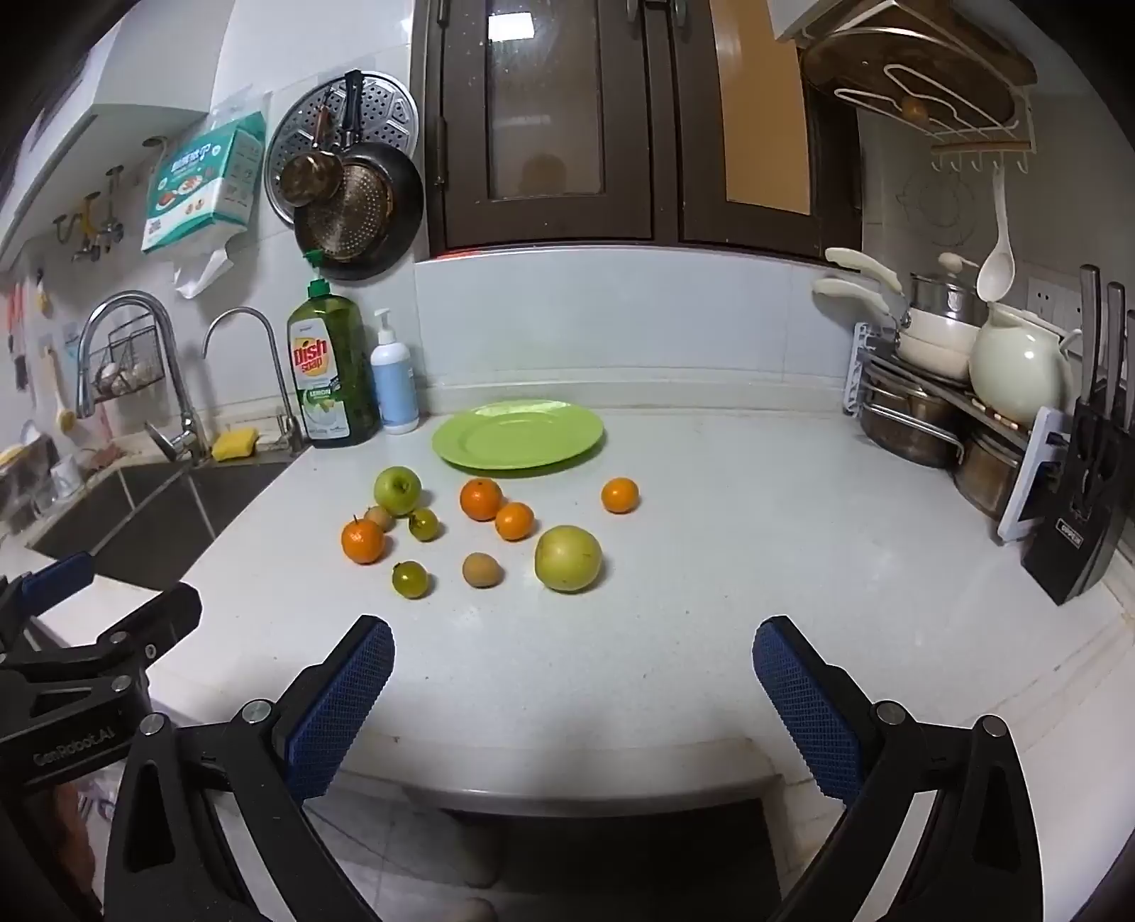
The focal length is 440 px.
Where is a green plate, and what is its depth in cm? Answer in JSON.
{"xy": [510, 433], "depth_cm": 58.4}
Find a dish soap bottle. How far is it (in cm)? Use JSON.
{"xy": [325, 328], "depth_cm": 49.6}
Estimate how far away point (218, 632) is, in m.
0.265
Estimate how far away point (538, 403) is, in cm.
64.3
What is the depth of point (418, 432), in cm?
61.7
